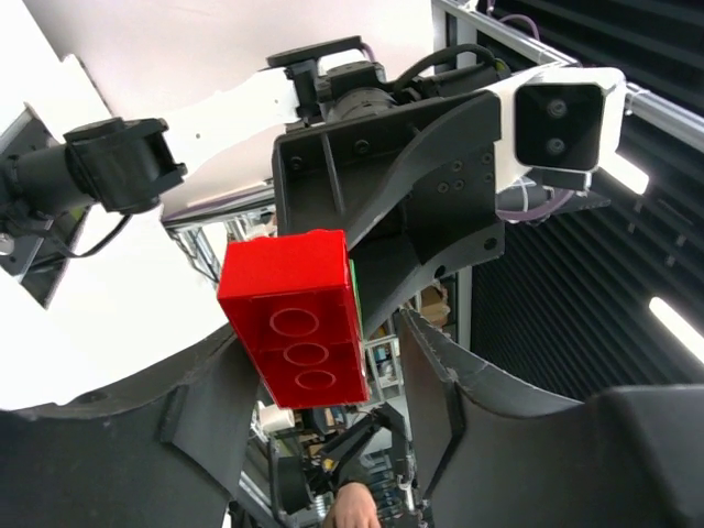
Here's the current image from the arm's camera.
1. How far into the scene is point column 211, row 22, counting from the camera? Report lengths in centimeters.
~62.6 cm.
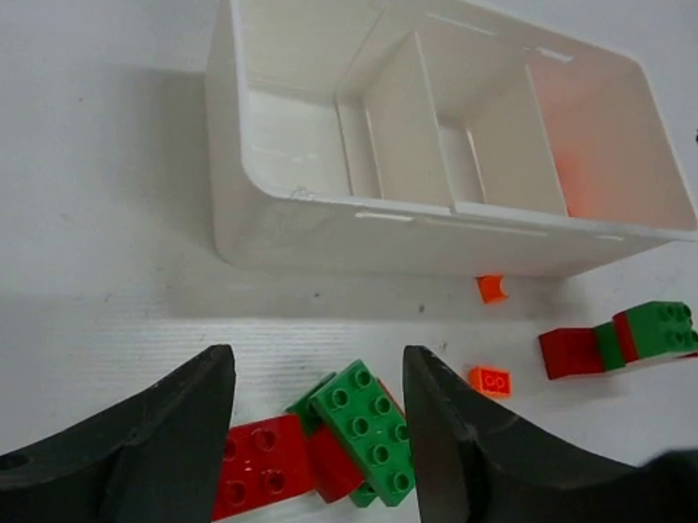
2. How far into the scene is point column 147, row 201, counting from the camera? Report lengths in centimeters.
~29.6 cm.
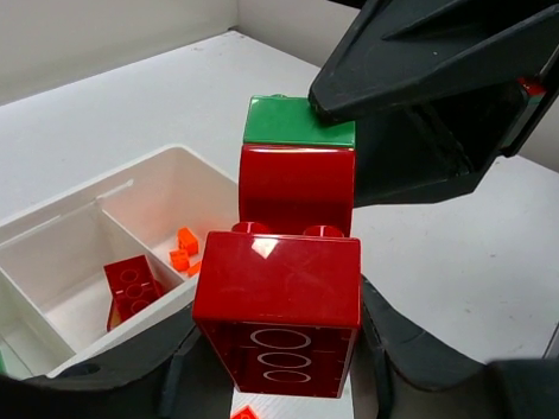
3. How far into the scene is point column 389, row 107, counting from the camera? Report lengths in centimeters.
~13.9 cm.
